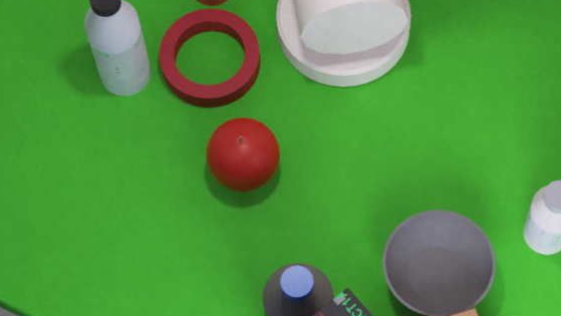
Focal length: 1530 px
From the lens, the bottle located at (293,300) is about 140 cm away.
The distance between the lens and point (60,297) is 156 cm.
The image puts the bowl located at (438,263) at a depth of 156 cm.
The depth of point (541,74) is 164 cm.
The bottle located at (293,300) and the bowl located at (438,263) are 21 cm apart.
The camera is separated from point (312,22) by 152 cm.
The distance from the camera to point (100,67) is 160 cm.
